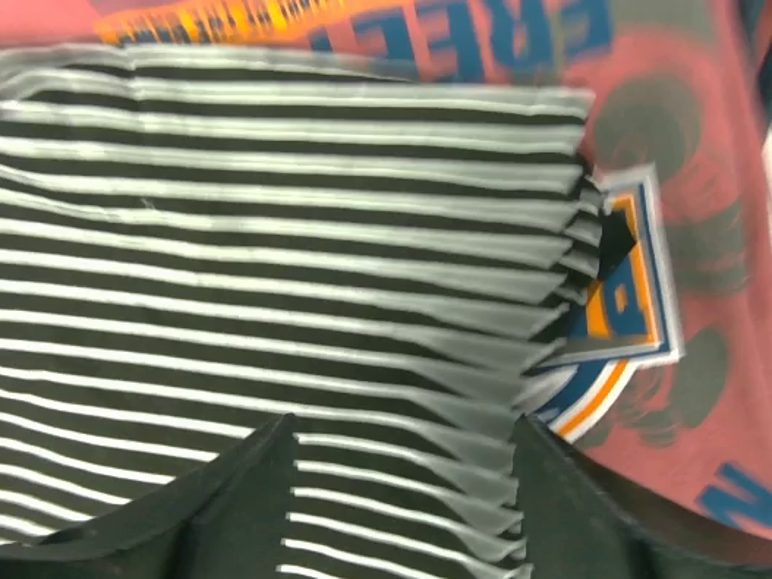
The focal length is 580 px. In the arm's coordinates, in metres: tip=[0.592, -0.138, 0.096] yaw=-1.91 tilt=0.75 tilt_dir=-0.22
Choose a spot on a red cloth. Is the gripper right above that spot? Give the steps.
Red cloth: at (662, 62)
Where the gripper would land: (421, 394)
Error right in the image ≈ 0.074 m
Error up in the image ≈ 0.105 m
Image right, in the arm's axes = (cos(yaw), sin(yaw)) = (cos(-1.91), sin(-1.91)) = (-0.333, -0.943)
Image up, in the arm's axes = (-sin(yaw), cos(yaw)) = (0.943, -0.333)
Move = error right * image right + error up * image up = 0.074 * (-0.333, -0.943) + 0.105 * (0.943, -0.333) = (0.074, -0.105) m
New position = tip + move = (0.592, -0.138) + (0.074, -0.105) = (0.666, -0.243) m
Length of the move = sqrt(0.074^2 + (-0.105)^2) = 0.128 m
Lined up (within 0.02 m)? 0.128 >= 0.02, so no
